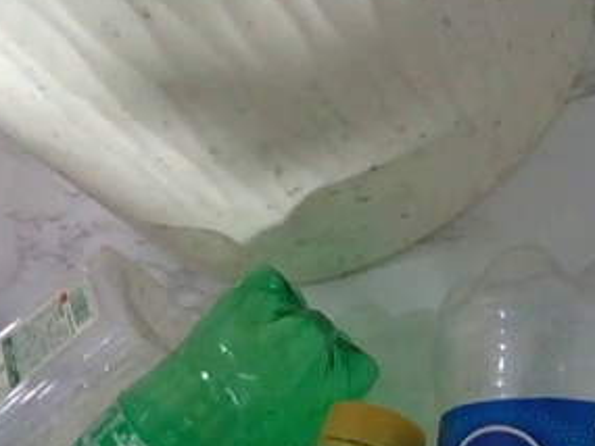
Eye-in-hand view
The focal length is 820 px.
Find the distance between the bin @ (230, 34) and the camera.
About 0.227 metres.
What is the range offset of pixel (451, 221) behind pixel (193, 30)?
About 0.094 metres.
I'd like to know which is nearer the camera: pixel (168, 313) or pixel (241, 422).
Pixel (241, 422).
Which one is closer to the lens, pixel (28, 184) or pixel (293, 261), in this image?
Pixel (293, 261).
What distance is pixel (533, 301) from the camera at?
About 0.222 metres.
